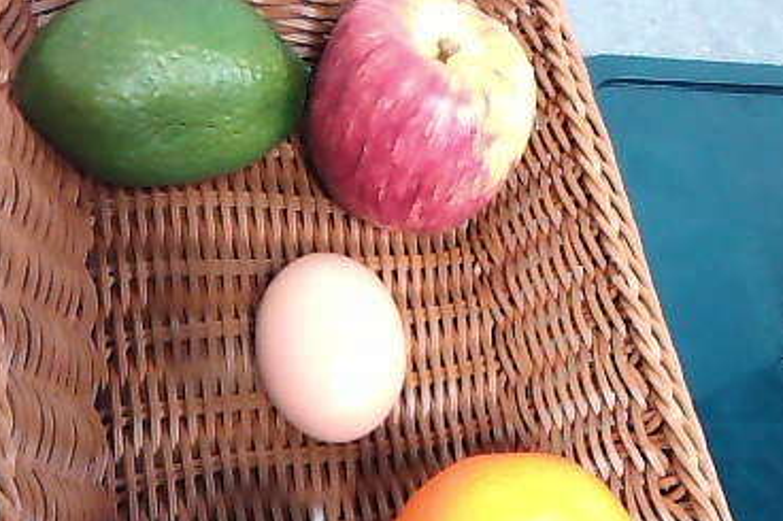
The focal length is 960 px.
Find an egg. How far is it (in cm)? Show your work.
Pixel: (328, 322)
Edges: (330, 254), (330, 441)
Span in the image = 441 - 254 = 187 px
Actual span ≈ 5.7 cm
Depth = focal length · actual span / span in the image = 960 · 5.7 / 187 = 29.3 cm
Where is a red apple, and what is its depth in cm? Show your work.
Pixel: (422, 83)
Edges: (364, 217), (471, 4)
Span in the image = √((471 - 364)² + (217 - 4)²) = 238 px
Actual span ≈ 7.6 cm
Depth = focal length · actual span / span in the image = 960 · 7.6 / 238 = 30.7 cm
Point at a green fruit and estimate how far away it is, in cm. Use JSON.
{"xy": [154, 83], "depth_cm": 27.1}
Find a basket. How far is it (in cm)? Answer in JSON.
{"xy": [120, 445], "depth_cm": 27.8}
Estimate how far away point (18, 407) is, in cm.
22.6
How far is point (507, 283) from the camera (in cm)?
34.2
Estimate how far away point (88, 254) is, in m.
0.296
